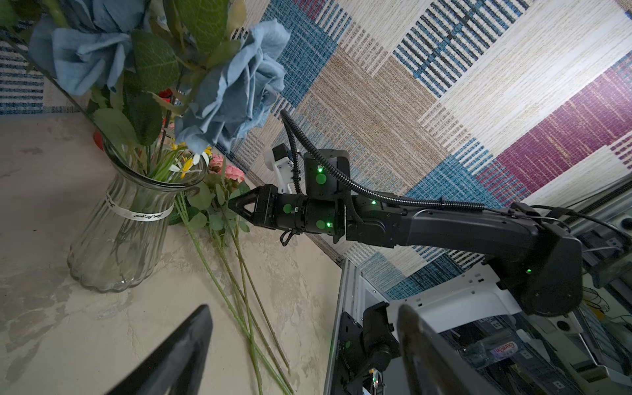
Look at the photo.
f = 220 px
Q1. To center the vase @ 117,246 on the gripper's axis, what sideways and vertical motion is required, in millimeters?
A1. 217 millimeters to the left, 79 millimeters down.

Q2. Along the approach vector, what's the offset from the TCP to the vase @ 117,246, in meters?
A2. 0.139 meters.

